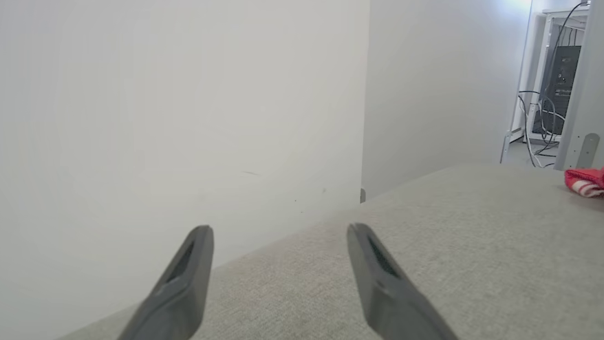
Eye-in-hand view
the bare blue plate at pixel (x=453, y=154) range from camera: No bare blue plate visible
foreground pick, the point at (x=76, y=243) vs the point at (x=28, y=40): The point at (x=28, y=40)
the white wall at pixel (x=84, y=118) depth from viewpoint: 307 millimeters
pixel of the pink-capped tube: No pink-capped tube in this image
